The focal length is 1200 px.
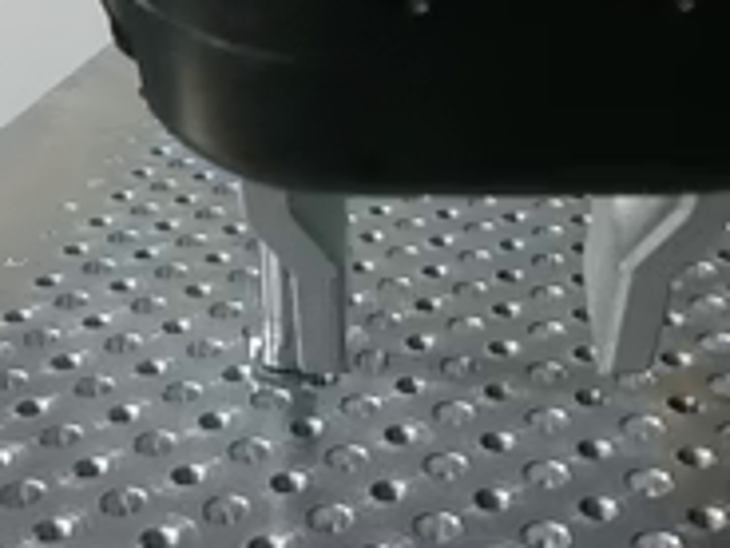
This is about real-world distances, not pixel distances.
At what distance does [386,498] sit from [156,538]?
4.5 centimetres

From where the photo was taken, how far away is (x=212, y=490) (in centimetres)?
23.5

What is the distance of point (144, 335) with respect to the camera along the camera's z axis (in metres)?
0.291

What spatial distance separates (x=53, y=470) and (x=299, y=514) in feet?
0.168

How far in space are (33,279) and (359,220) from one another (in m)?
0.093

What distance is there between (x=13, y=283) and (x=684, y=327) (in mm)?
172

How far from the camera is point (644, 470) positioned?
24.0 centimetres

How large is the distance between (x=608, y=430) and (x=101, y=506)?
0.105 meters

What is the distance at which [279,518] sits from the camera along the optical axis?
227 millimetres

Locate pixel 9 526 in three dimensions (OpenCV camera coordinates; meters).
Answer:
(-0.066, 0.047, 0.224)

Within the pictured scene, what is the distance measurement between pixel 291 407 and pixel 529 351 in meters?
0.059

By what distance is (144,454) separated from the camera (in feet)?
0.804

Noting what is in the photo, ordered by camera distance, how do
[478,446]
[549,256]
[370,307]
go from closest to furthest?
[478,446] < [370,307] < [549,256]

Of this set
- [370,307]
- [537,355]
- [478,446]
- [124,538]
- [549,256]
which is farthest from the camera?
[549,256]

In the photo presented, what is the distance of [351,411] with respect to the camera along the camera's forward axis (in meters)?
0.264

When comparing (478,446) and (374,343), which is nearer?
(478,446)

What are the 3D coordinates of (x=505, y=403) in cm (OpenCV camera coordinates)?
(3.1, 2.8, 26.2)

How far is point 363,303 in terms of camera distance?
0.305 metres

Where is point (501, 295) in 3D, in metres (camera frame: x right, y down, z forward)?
(0.035, 0.006, 0.309)

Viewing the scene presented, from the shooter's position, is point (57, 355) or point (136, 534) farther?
point (57, 355)

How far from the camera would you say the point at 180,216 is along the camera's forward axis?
357 millimetres

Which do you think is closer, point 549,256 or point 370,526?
point 370,526

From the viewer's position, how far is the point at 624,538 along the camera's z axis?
0.220m
